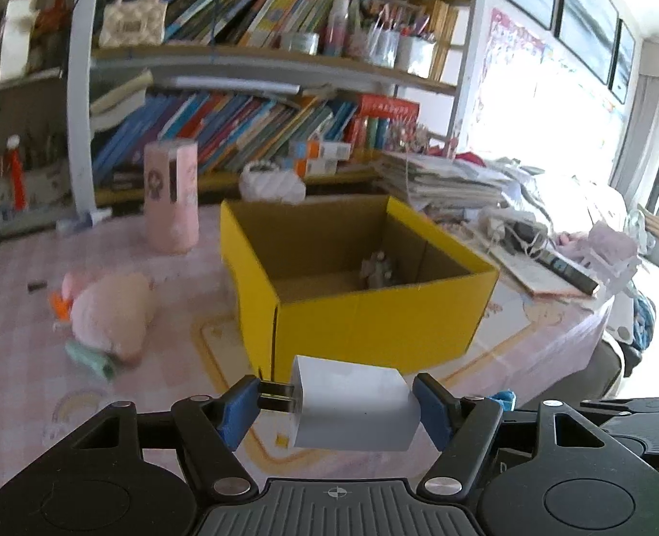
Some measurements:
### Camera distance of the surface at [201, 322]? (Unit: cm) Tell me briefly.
In this image, the depth of the surface at [201, 322] is roughly 39.2 cm.

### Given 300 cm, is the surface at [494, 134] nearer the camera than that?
Yes

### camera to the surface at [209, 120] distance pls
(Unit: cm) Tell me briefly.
From the viewpoint of this photo, the surface at [209, 120] is 70.3 cm away.

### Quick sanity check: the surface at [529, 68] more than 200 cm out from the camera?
No

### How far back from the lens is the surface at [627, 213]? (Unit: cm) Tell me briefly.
The z-distance from the camera to the surface at [627, 213] is 257.8 cm.

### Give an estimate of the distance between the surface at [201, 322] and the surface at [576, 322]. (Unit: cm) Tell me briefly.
A string stretched from the surface at [201, 322] to the surface at [576, 322] would measure 57.6 cm.

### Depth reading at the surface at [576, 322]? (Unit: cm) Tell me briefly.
The z-distance from the camera to the surface at [576, 322] is 50.2 cm.

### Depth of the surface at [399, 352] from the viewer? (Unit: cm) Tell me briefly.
Along the camera's viewing axis, the surface at [399, 352] is 33.4 cm out.

